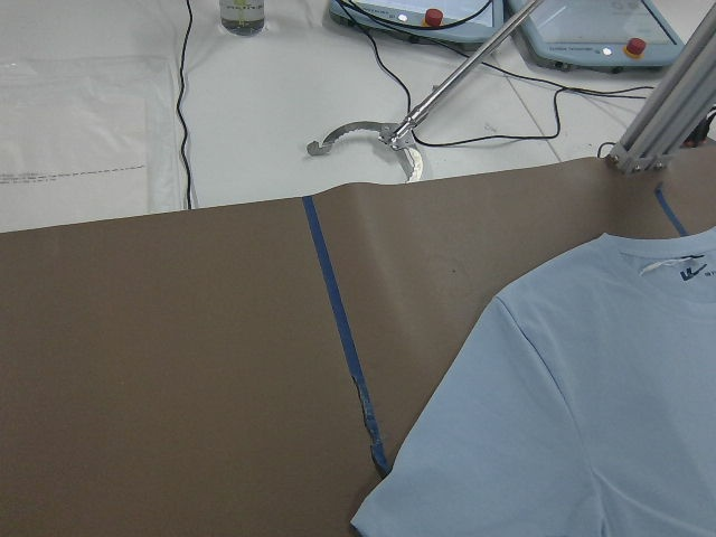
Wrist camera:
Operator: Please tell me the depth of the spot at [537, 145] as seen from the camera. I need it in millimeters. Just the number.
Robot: 781
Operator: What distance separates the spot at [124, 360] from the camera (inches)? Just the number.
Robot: 16.3
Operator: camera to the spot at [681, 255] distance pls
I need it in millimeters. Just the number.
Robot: 551
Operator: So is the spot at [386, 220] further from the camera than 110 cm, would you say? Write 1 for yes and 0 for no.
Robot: 0
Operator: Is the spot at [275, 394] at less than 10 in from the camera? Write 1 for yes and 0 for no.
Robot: 0
